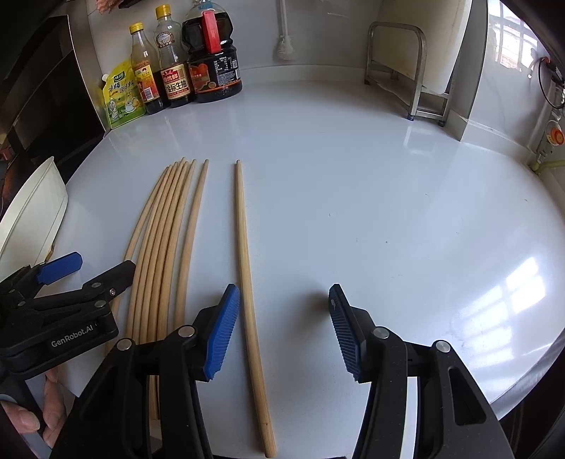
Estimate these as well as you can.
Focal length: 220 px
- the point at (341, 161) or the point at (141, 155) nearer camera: the point at (341, 161)
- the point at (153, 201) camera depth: 18.9 centimeters
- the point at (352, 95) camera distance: 32.6 centimeters
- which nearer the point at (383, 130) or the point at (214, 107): the point at (383, 130)
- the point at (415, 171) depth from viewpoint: 19.3 centimeters
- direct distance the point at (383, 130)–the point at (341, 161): 10.9 centimeters
